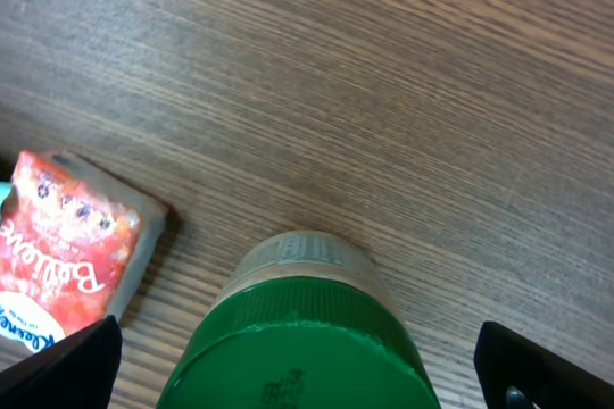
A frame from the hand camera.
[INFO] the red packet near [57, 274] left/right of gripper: Left.
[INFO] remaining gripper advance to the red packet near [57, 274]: 3.8 cm.
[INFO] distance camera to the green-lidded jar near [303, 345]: 7.2 cm.
